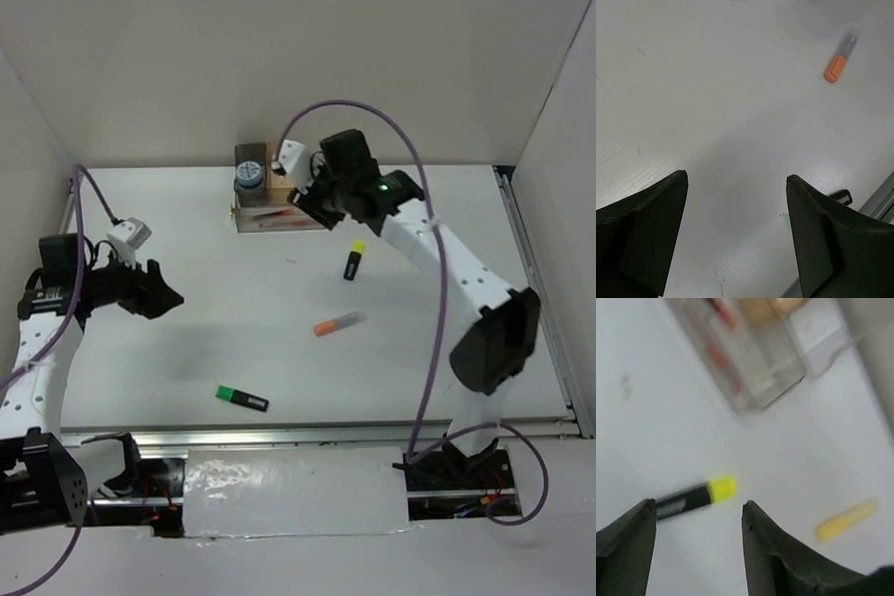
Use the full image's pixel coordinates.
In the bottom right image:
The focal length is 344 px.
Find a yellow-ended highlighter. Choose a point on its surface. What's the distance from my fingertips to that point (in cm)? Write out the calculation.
Where the fingertips would meet: at (697, 507), depth ~ 14.9 cm
Yellow-ended highlighter: at (690, 497), depth ~ 39.9 cm
Ahead = object depth - fingertip depth = 39.9 - 14.9 = 25.0 cm
Right of the fingertips ~ -1.8 cm
Down from the fingertips ~ 2.1 cm
Total distance = sqrt(ahead**2 + right**2 + down**2) = sqrt(25.0**2 + (-1.8)**2 + 2.1**2) = 25.2 cm
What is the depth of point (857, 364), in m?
0.50
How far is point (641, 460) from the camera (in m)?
0.39
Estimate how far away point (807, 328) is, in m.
0.46
